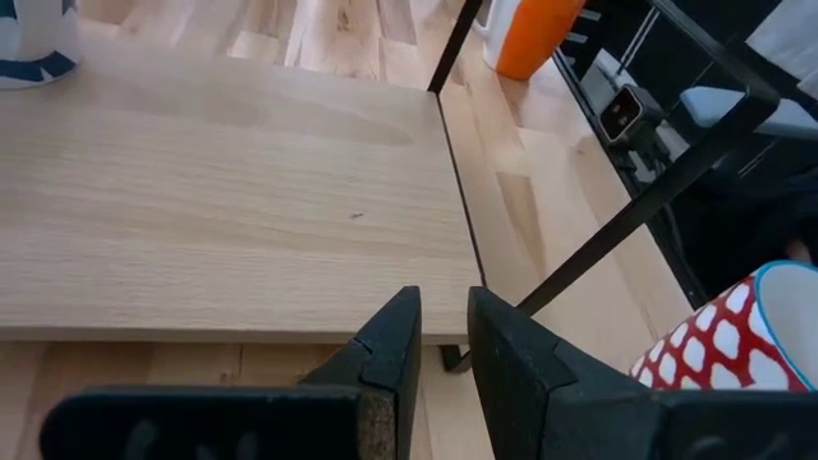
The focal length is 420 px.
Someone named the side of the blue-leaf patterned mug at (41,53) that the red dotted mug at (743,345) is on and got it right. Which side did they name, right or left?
Right.
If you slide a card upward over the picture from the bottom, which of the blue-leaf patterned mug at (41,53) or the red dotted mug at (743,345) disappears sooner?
The red dotted mug.
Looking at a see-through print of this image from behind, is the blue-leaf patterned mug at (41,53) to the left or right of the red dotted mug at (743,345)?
Right.
